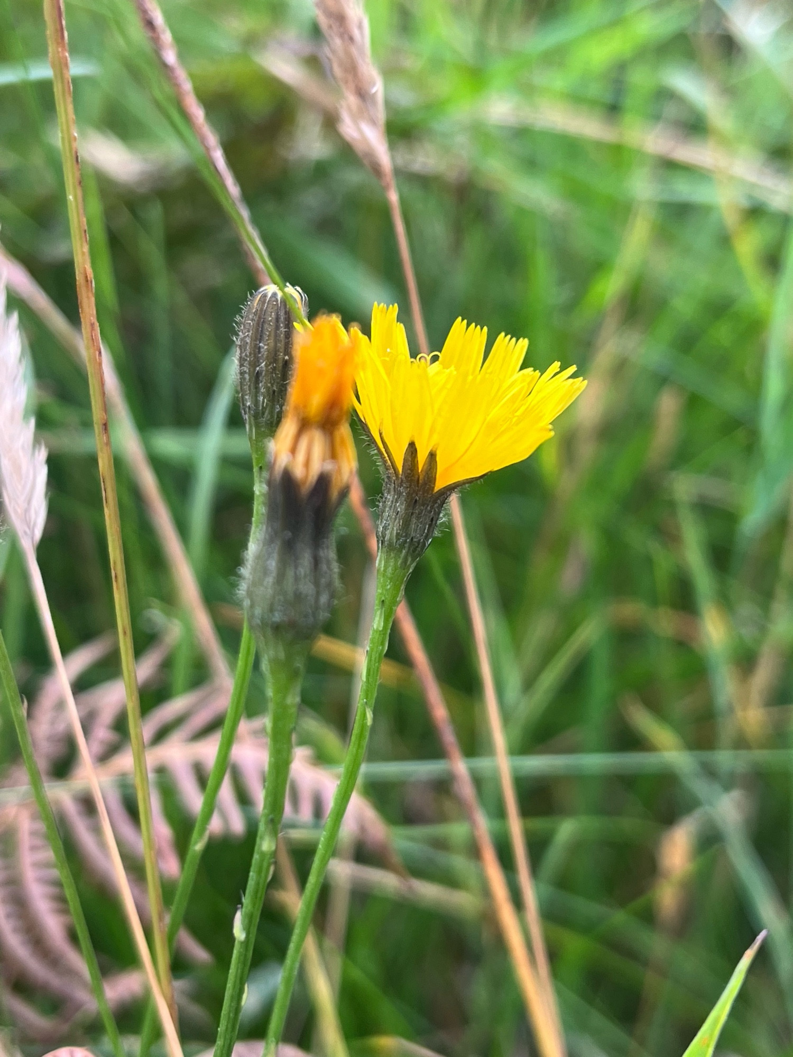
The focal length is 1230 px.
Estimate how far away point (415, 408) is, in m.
0.13
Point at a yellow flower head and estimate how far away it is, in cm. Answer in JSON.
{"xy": [454, 399], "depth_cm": 13.3}
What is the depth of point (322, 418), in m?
0.13
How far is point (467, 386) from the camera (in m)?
0.13
